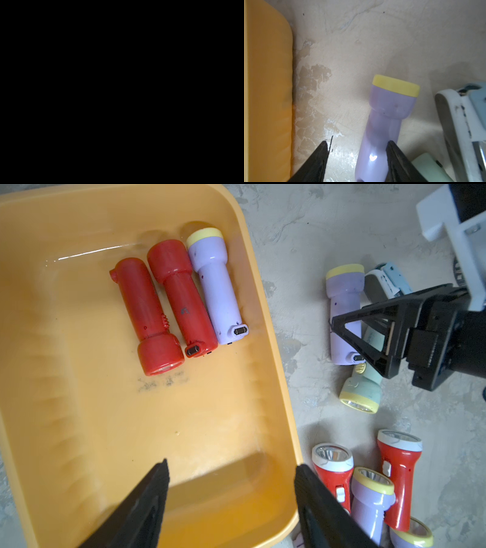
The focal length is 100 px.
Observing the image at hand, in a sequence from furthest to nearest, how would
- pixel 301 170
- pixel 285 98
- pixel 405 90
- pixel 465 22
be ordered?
pixel 285 98
pixel 465 22
pixel 405 90
pixel 301 170

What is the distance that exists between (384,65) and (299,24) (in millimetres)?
155

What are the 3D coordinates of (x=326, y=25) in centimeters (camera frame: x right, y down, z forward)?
(-5.9, -9.3, 15.1)

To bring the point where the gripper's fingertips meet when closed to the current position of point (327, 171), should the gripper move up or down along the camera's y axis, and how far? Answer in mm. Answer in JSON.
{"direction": "down", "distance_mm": 70}

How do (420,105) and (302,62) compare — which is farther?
(302,62)

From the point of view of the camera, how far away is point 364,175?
11.0 cm

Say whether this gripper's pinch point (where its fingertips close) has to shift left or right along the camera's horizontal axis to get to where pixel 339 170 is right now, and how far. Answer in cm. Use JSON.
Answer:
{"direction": "left", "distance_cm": 3.3}

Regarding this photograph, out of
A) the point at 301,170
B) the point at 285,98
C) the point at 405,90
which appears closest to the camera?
the point at 301,170

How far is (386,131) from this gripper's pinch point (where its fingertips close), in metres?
0.031

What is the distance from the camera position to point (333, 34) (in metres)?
0.149

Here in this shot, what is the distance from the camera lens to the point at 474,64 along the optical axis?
116mm

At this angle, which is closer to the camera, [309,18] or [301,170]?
[301,170]

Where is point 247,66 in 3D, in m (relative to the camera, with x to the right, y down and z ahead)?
(-0.122, -0.024, 0.096)

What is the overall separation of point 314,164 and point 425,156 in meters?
0.110

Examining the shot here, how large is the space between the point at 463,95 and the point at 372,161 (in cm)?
10.4

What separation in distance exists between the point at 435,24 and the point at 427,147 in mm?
133

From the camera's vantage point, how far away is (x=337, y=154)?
0.155 metres

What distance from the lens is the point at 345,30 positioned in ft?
0.474

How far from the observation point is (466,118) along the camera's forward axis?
9.5cm

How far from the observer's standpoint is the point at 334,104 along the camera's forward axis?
6.02 inches

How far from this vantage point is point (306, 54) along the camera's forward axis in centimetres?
16.0

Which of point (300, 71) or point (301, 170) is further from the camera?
point (300, 71)

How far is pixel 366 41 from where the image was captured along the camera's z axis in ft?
0.456

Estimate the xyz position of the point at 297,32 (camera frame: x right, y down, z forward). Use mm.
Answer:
(-114, -92, 163)

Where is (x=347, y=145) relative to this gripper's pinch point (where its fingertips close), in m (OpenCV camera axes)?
(-0.020, 0.026, 0.055)

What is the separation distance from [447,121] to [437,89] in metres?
0.034

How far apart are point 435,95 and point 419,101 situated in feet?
0.057
